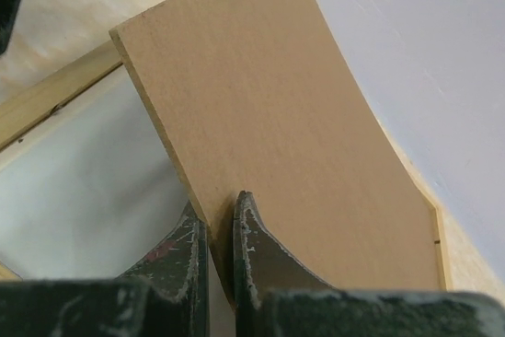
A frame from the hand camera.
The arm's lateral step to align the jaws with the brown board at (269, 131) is 2.0 cm right.
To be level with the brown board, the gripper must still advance 5.3 cm.
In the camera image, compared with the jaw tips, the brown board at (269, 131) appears higher.
